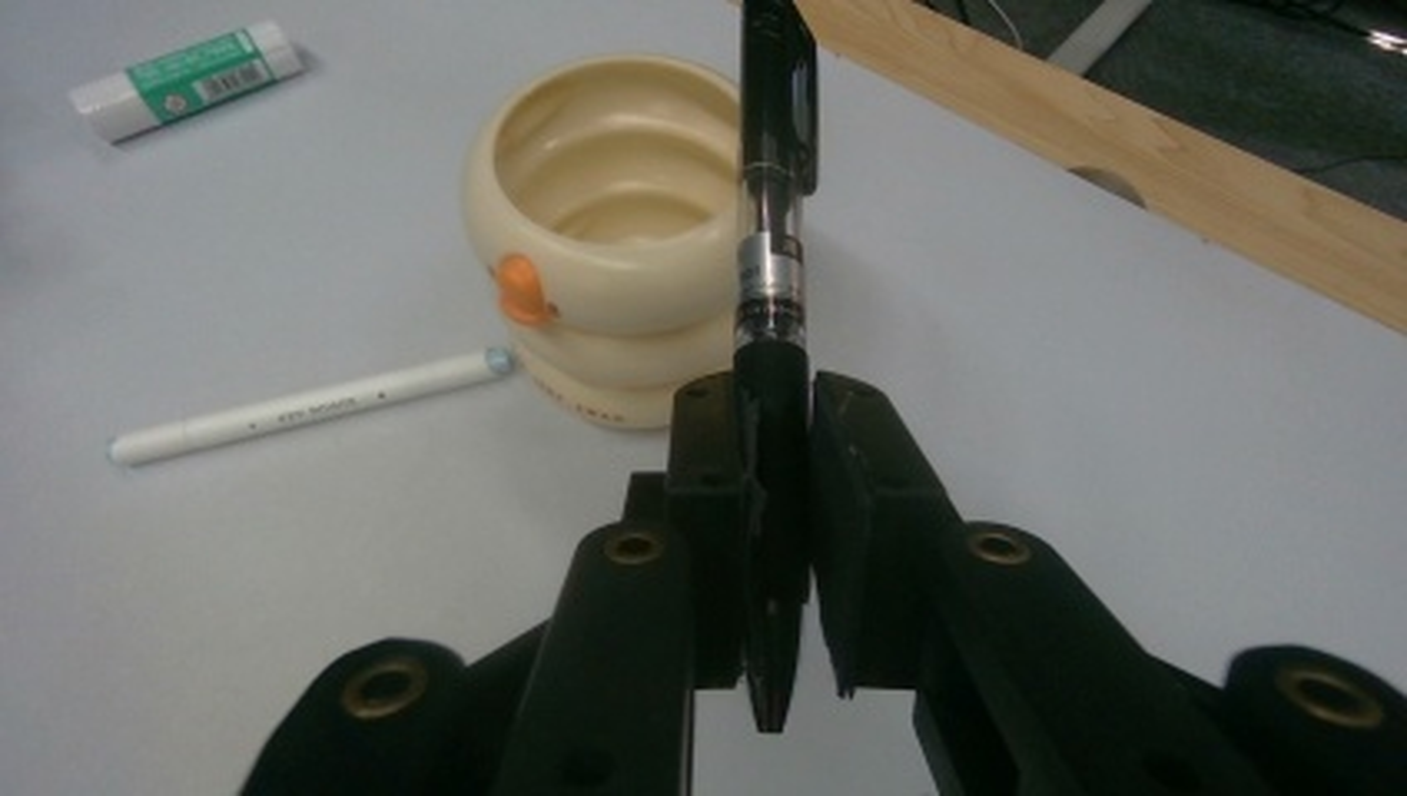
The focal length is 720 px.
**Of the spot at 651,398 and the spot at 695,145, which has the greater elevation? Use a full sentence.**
Of the spot at 651,398 and the spot at 695,145, the spot at 695,145 is higher.

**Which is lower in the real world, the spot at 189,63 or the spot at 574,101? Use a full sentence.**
Of the spot at 189,63 and the spot at 574,101, the spot at 189,63 is lower.

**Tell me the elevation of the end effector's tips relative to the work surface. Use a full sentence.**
To bring its tips level with the work surface, the hand must descend 15.0 cm.

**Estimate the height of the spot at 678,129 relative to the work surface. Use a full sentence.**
Measured up from the work surface, the spot at 678,129 is at 7.2 cm.

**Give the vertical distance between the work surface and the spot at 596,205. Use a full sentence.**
The spot at 596,205 is 3.6 cm above the work surface.

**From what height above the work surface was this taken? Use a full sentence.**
The camera is 25.2 cm above the work surface.

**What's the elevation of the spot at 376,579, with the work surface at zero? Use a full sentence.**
The spot at 376,579 is 0.0 cm above the work surface.

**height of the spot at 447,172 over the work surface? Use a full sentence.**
Relative to the work surface, the height of the spot at 447,172 is 0.0 cm.

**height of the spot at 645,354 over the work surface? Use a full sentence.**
Measured up from the work surface, the spot at 645,354 is at 5.9 cm.

